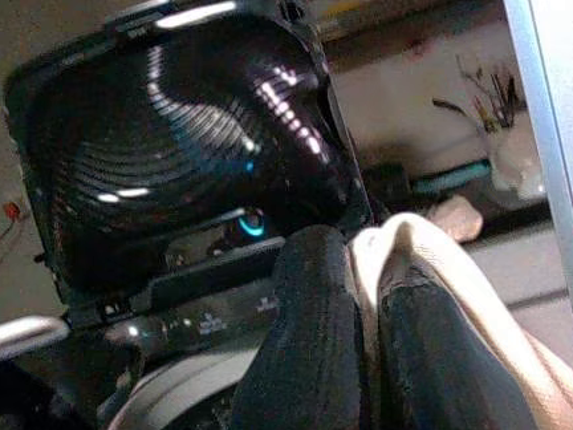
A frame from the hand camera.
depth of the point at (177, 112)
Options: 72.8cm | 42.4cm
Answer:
72.8cm
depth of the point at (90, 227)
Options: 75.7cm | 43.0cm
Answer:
75.7cm
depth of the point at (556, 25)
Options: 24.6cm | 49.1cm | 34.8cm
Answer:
24.6cm
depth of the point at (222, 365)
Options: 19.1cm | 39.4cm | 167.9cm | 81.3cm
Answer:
81.3cm
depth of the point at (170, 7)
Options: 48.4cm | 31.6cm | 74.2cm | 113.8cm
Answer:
74.2cm
